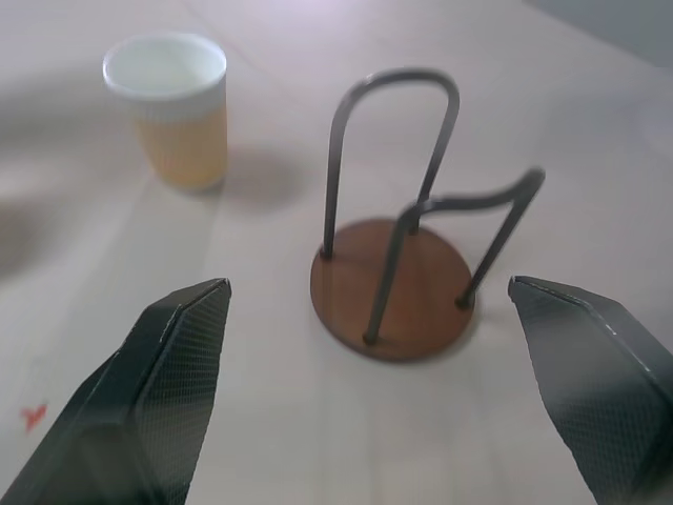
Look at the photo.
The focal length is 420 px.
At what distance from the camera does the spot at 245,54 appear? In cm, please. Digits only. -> 44
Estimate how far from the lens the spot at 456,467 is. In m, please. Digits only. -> 0.21
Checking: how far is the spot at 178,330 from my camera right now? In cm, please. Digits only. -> 7
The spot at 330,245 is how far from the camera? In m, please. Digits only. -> 0.28
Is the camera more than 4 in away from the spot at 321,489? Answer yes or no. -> Yes.
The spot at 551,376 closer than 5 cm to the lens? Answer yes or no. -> No.
